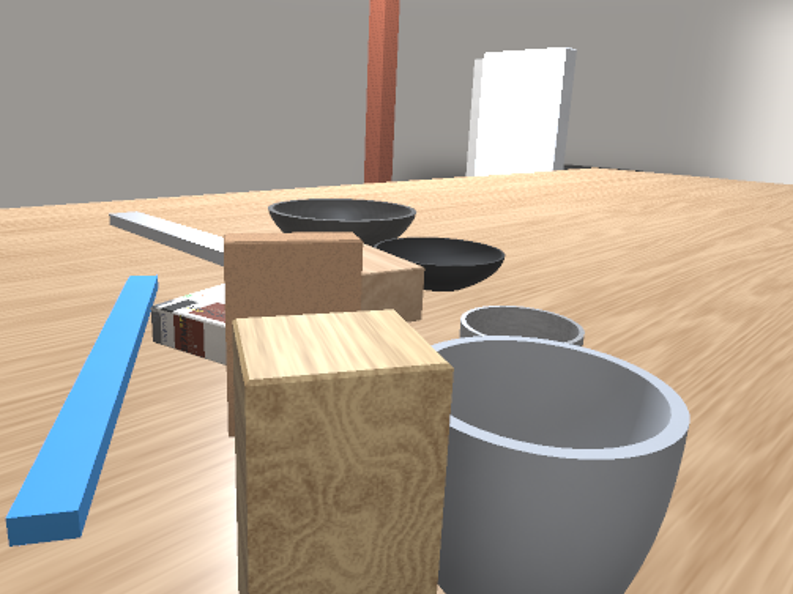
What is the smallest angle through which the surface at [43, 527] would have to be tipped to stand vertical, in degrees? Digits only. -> 0
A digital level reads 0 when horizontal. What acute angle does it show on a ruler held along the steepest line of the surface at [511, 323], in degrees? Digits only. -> 87
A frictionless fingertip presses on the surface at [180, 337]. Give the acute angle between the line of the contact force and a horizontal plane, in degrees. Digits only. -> 0
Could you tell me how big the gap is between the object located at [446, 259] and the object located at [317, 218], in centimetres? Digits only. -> 3.0
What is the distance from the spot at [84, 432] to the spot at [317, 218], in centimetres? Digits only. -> 40.4
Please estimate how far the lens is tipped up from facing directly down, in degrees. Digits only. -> 73
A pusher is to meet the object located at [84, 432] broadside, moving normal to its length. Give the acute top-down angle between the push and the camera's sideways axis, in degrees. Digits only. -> 18
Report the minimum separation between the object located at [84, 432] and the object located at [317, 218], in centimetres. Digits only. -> 13.0
